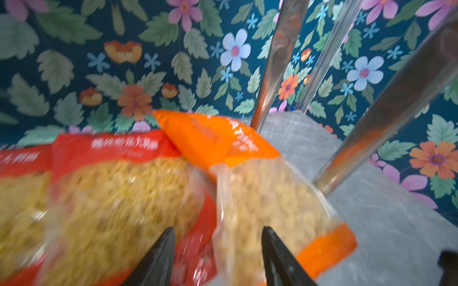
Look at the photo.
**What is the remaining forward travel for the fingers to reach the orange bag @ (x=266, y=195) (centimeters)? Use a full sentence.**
For the fingertips to be even with the orange bag @ (x=266, y=195), the arm must advance 8.0 cm.

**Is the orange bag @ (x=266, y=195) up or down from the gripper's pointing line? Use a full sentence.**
In the gripper frame, the vertical direction toward the orange bag @ (x=266, y=195) is down.

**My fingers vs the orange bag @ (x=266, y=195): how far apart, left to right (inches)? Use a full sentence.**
Centering the tool tip on the orange bag @ (x=266, y=195) calls for a sideways translation of 2.2 in to the right.

